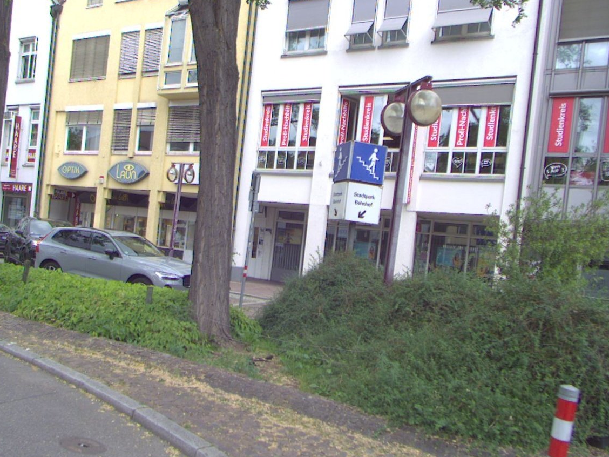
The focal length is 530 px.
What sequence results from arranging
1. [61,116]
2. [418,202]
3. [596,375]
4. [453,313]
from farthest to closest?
[61,116] → [418,202] → [453,313] → [596,375]

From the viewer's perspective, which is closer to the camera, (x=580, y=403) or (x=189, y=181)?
(x=580, y=403)

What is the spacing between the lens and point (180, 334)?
640 cm

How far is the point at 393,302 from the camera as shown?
717 centimetres

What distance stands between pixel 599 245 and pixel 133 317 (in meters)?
9.35

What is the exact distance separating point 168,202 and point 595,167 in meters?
15.9

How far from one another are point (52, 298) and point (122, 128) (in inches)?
709

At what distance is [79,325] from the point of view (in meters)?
6.52

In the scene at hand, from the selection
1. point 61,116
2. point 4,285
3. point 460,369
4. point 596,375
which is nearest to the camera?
point 596,375

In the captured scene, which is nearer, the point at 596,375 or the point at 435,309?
the point at 596,375

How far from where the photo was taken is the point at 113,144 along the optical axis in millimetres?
23705

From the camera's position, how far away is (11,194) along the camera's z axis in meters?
31.6

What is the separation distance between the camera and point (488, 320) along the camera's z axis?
5530 millimetres

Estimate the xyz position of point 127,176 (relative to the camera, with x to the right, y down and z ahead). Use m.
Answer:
(-7.80, -2.18, 22.90)

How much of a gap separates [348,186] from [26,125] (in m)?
22.5

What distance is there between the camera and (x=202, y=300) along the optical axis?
23.4 feet

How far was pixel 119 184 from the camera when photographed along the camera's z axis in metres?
23.4

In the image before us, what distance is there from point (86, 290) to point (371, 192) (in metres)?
5.48

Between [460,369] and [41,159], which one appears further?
[41,159]

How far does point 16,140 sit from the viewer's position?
2614 centimetres

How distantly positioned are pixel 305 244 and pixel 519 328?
16.9 meters

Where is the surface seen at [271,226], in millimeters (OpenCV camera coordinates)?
(-1458, -62, 22680)

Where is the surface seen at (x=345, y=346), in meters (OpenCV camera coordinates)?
(0.51, 1.44, 6.77)
